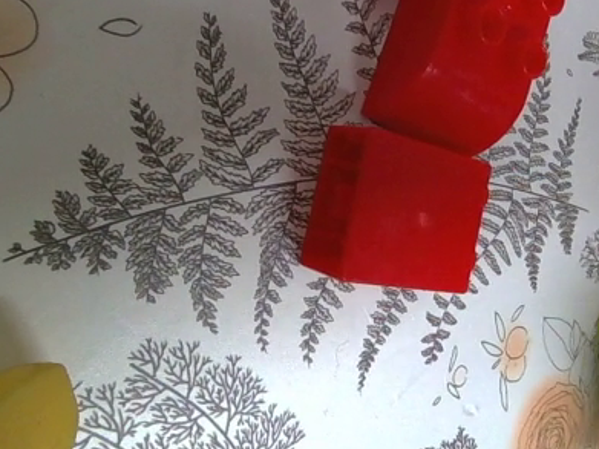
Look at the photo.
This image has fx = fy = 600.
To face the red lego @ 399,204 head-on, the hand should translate one centimetre to the right and one centimetre up.
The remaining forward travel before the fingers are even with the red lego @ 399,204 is four centimetres.
